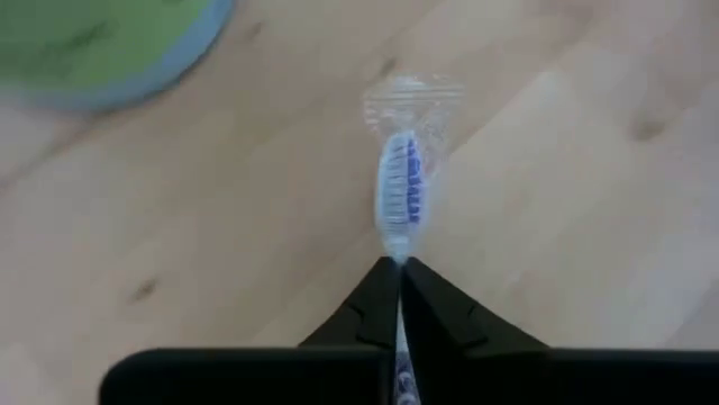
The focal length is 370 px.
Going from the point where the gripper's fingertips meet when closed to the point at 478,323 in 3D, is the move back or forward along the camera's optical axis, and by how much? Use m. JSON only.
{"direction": "back", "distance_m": 0.044}

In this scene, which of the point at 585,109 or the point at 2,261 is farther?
the point at 585,109

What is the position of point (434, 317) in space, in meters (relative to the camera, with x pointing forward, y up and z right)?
(0.069, -0.021, 0.014)

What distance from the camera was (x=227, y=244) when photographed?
110mm

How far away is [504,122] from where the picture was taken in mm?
126

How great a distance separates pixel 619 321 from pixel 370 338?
97mm

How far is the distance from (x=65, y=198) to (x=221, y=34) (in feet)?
0.238

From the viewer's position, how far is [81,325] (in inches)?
4.04

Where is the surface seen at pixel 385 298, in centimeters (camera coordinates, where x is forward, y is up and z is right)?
(7.7, -2.0, 0.5)

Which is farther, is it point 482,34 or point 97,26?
point 482,34

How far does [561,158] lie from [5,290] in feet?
0.580

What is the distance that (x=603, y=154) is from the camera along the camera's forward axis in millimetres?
126

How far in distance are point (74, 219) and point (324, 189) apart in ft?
0.248

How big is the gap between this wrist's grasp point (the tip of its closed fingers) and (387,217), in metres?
0.016

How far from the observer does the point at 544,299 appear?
4.48 inches

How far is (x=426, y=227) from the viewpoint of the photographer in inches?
4.57

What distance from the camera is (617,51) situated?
0.445ft

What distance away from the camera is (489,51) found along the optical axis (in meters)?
0.131

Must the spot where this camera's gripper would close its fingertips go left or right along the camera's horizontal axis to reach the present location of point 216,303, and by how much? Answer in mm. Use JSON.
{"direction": "left", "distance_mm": 53}

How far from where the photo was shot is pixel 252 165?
0.381ft

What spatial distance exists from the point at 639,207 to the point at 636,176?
1.1 centimetres

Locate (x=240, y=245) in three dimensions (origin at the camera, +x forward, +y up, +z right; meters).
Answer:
(0.111, -0.012, -0.037)

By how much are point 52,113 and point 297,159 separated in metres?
0.078

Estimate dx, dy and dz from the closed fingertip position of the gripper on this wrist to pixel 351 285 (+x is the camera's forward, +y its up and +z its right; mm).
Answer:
(1, -5, -14)

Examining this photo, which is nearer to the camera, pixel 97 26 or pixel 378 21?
pixel 97 26
